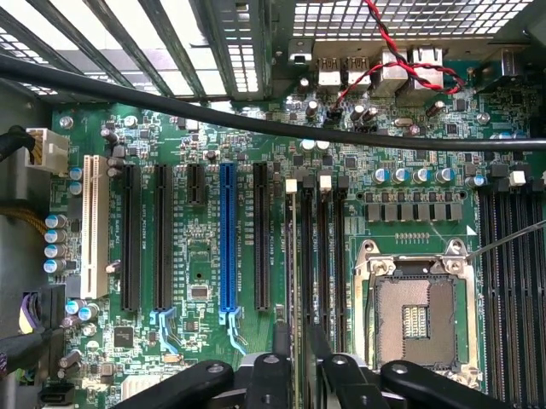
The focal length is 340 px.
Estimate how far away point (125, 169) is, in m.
0.21
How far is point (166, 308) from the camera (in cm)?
20.1
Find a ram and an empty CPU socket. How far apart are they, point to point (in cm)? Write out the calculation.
Ram: at (290, 265), depth ≈ 21.0 cm
Empty CPU socket: at (418, 311), depth ≈ 20.9 cm
Gap in the image plane ≈ 8.5 cm
Depth gap = 21.0 − 20.9 = 0.1 cm
Straight-line distance = √(gap in the image plane² + depth gap²) = √(8.5² + 0.1²) = 8.5 cm
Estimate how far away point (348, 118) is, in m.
0.22
